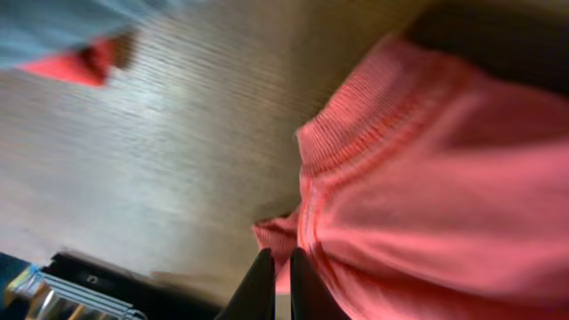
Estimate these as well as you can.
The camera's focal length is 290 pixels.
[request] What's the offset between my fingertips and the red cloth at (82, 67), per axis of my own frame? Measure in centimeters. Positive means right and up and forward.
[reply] -7.6, +5.7, +4.1
